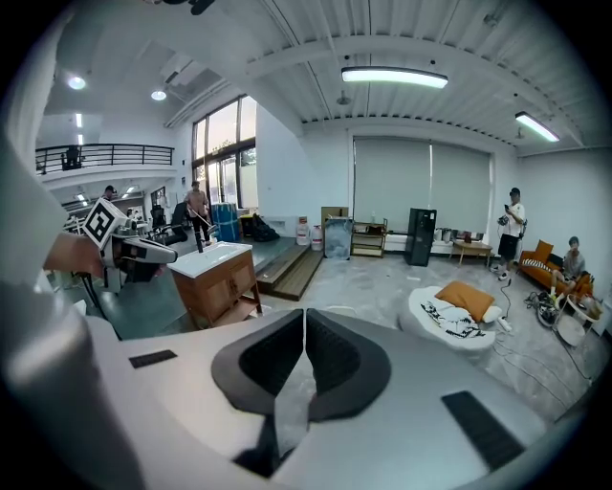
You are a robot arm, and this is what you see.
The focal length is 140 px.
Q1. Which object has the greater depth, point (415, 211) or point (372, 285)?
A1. point (415, 211)

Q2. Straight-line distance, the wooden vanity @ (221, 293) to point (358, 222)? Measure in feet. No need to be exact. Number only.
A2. 9

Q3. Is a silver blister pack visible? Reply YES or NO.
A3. NO

